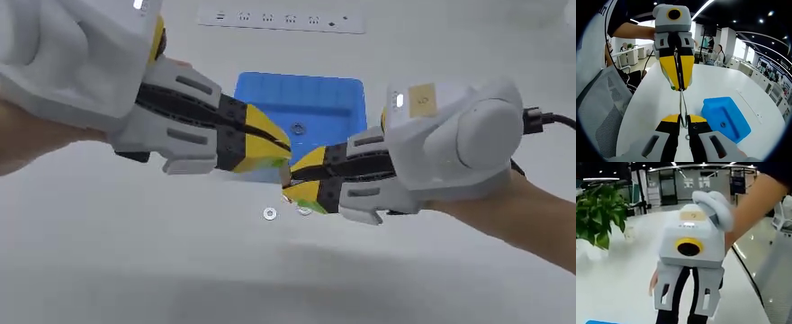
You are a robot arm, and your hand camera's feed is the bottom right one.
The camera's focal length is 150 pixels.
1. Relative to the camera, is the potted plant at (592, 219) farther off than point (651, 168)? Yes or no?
No
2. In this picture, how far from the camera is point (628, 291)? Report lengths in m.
Approximately 0.414 m
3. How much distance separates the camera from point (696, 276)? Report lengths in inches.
Approximately 7.5 in
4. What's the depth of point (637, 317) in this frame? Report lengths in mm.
Approximately 315 mm
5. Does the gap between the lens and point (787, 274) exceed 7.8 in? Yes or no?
Yes
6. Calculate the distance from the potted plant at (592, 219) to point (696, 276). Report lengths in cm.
Approximately 51.2 cm
